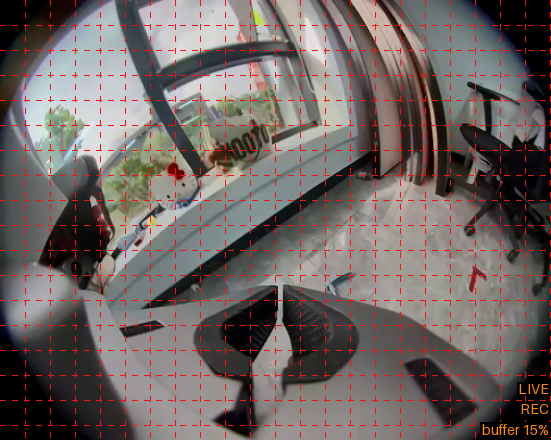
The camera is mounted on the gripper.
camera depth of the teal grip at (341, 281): 459mm.
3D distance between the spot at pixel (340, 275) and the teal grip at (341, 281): 27mm.
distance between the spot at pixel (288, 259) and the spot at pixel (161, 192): 733mm.
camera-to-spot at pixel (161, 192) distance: 530mm.
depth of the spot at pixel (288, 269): 573mm.
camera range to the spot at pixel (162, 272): 514mm.
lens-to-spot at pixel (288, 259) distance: 610mm.
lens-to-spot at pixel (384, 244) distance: 492mm.
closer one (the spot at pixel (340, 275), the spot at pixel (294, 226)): The spot at pixel (340, 275).
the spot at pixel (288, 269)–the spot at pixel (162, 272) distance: 648mm.
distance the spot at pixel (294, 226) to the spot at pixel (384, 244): 469mm.
